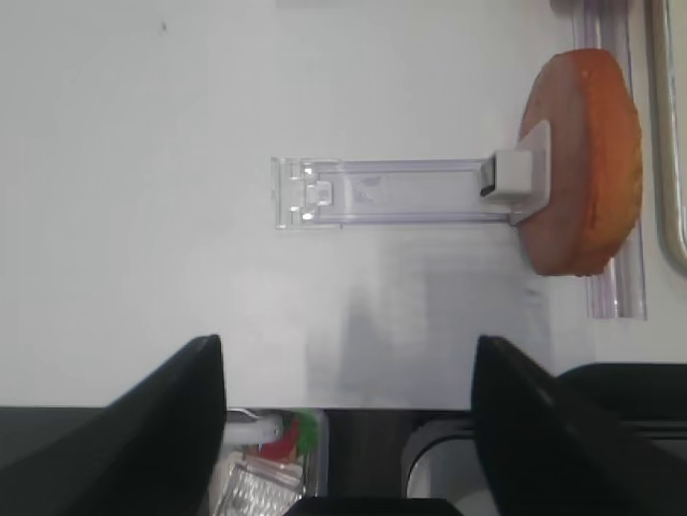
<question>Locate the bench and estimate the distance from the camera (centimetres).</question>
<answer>(x=161, y=161), 29 centimeters</answer>
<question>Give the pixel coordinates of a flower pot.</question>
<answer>I'd need a view that shows the flower pot, and this one doesn't.</answer>
